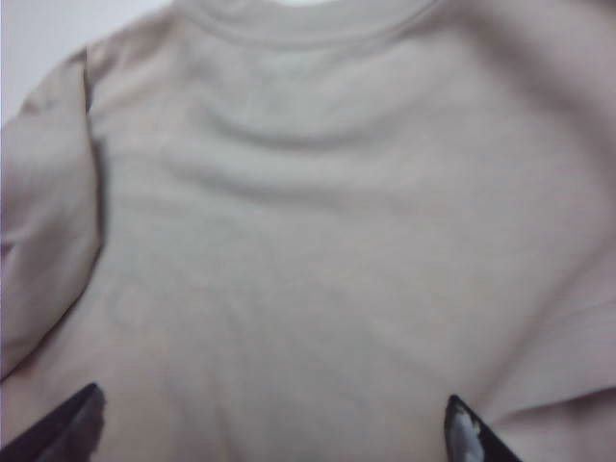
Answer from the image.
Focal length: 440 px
1. How far is the T-shirt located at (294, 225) in front of your fingers, counting only the direction they point?
124 mm
